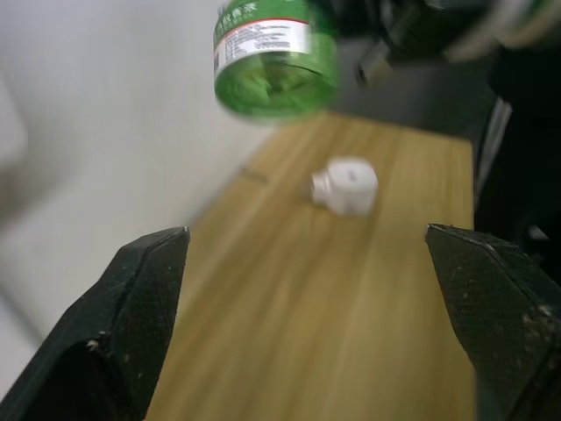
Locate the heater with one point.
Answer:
[346,186]

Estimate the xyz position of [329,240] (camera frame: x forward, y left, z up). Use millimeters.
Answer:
(392, -59, -40)

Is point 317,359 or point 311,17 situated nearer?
point 311,17

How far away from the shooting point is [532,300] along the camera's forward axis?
0.207ft

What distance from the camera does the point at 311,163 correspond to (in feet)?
1.665

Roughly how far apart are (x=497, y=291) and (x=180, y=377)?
0.268 m

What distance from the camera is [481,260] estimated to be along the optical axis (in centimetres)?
7.7

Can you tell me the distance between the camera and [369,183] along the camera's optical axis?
0.407 meters

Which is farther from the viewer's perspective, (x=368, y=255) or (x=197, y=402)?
(x=368, y=255)

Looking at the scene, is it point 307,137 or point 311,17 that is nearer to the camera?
point 311,17

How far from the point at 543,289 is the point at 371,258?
1.039 feet

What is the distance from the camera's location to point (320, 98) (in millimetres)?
169

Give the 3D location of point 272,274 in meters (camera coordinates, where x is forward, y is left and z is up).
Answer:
(0.356, 0.005, -0.070)

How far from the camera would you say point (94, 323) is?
6.0 centimetres

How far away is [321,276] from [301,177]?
16.9cm

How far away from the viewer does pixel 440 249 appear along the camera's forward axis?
0.096 meters

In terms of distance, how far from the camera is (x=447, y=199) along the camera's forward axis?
46.0 cm

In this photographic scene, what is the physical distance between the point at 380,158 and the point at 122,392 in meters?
0.506
